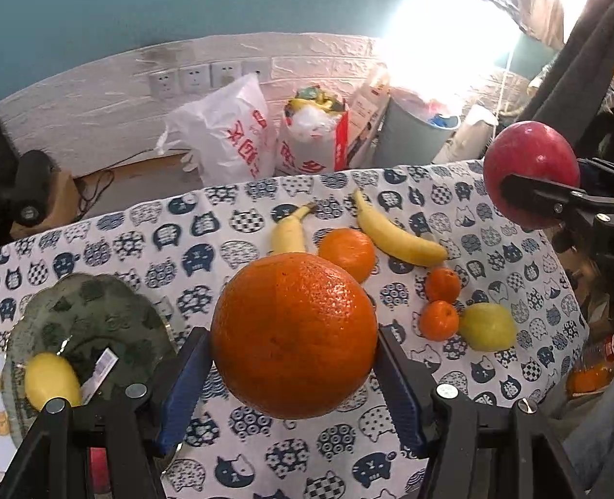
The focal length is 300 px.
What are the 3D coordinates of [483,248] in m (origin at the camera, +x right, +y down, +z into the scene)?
(0.285, -0.003, 0.418)

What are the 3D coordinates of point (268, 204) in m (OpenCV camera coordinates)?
(-0.048, -0.057, 0.370)

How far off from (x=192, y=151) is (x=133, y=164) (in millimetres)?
287

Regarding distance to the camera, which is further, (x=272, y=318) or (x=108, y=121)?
(x=108, y=121)

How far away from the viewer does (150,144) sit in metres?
0.786

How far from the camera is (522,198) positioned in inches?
5.09

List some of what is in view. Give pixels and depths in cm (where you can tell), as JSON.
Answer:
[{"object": "desk", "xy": [243, 460], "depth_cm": 21.3}, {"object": "green glass plate", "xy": [64, 310]}, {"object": "yellow-green pear", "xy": [488, 327], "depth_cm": 28.4}, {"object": "large orange", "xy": [294, 337], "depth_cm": 9.3}, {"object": "lemon", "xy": [52, 385], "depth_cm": 18.4}]

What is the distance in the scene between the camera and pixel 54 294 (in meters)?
0.257

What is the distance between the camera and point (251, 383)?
0.093m

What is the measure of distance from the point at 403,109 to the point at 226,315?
0.828 metres

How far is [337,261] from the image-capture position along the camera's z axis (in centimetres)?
31.0

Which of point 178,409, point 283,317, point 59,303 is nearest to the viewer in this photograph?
point 178,409

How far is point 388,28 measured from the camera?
0.680 meters

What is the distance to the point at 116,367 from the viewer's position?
0.253 meters

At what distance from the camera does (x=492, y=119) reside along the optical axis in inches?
35.91

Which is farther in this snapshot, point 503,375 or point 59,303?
point 503,375

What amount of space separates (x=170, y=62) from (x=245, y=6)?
0.239 metres

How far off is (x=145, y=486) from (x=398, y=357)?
8.5 cm
